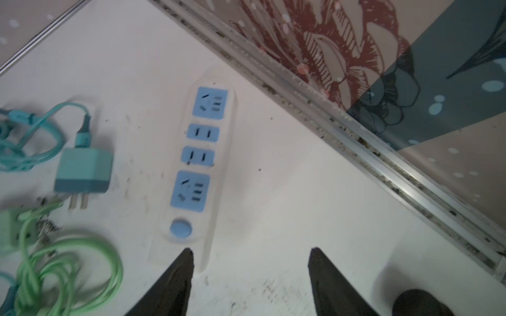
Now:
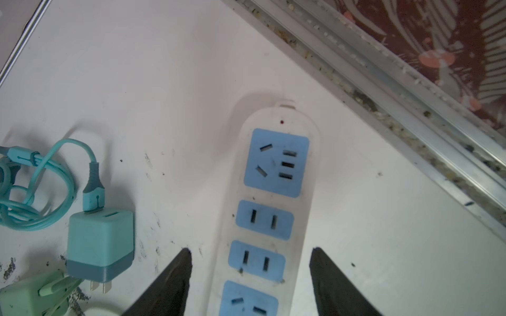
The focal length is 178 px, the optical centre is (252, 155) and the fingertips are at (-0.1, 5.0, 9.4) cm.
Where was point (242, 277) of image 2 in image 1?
[188, 166]
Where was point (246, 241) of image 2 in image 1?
[192, 146]
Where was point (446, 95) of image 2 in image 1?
[314, 90]
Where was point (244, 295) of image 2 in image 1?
[190, 177]
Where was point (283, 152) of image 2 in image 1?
[214, 97]
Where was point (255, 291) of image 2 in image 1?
[196, 174]
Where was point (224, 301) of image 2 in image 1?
[177, 184]
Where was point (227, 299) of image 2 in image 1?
[179, 182]
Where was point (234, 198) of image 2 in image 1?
[186, 123]
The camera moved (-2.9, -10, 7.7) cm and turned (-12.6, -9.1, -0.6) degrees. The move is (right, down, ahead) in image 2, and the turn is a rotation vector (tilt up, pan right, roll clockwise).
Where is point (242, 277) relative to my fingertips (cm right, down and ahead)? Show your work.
In image 1: (188, 166)
Lens distortion: small
With the camera's turn undone = (188, 166) rotated by (12.6, 9.1, 0.6) degrees = (218, 126)
Shift in y = 126 - 277 = -151 px
Pixels from centre = 126 - 155 = -29 px
Depth = (focal length * move down - pixels from centre * move ahead) / shift = (178 * (-10) - (-29) * 7.7) / (-151) = (-1780 - (-223.3)) / (-151) = -1556.7 / (-151) = 10.3 cm
Right of the camera ≈ -0.6 cm
Down from the camera ≈ 6.7 cm
From the fingertips = (right, down, depth) - fingertips = (-0.6, 6.7, 10.3) - (-0.1, 5.0, 9.4) = (-0.5, 1.7, 0.9) cm
Would the fingertips close on that exact spot? no
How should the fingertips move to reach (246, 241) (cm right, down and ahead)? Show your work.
In image 1: (192, 146)
Lens distortion: small
With the camera's turn undone = (192, 146) rotated by (12.6, 9.1, 0.6) degrees = (221, 106)
Shift in y = 106 - 241 = -135 px
Pixels from centre = 106 - 155 = -49 px
Depth = (focal length * move down - pixels from centre * move ahead) / shift = (178 * (-10) - (-49) * 7.7) / (-135) = (-1780 - (-377.3)) / (-135) = -1402.7 / (-135) = 10.4 cm
Right of the camera ≈ -0.4 cm
Down from the camera ≈ 4.7 cm
From the fingertips = (right, down, depth) - fingertips = (-0.4, 4.7, 10.4) - (-0.1, 5.0, 9.4) = (-0.3, -0.3, 1.0) cm
Would the fingertips close on that exact spot? maybe
